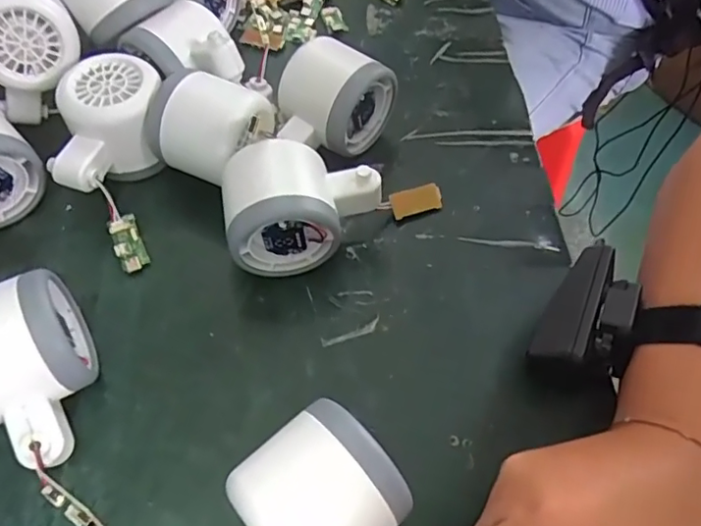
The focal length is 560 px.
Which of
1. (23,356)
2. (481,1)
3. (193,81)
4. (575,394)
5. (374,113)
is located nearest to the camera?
(23,356)

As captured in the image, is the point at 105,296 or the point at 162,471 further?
the point at 105,296

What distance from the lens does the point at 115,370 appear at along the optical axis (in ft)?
0.927

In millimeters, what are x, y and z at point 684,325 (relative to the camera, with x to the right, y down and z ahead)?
(150, 28, 252)

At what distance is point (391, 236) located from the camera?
0.333 meters

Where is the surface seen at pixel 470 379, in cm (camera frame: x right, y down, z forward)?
(6.2, 6.0, 28.8)

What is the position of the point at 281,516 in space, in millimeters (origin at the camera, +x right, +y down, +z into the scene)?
(-25, 92, 202)

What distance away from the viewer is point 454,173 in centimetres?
35.9

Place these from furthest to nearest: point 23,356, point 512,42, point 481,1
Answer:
1. point 512,42
2. point 481,1
3. point 23,356

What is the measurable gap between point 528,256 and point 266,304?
0.505ft

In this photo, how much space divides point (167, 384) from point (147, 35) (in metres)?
0.204

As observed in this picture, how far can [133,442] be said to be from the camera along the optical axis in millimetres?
267

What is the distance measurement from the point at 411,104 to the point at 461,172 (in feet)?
0.220

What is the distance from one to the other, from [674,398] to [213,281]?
230mm

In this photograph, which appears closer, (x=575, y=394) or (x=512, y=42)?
(x=575, y=394)

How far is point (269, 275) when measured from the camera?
0.310 metres

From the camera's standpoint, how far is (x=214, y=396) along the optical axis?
27.8cm

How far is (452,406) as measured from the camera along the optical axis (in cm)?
28.0

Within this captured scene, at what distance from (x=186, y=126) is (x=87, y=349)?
0.129 meters

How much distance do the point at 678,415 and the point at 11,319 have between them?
0.283 m

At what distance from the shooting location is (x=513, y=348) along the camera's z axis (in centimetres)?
29.8

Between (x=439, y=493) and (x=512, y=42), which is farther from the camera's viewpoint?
(x=512, y=42)

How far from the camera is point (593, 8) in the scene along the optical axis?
2.134 feet
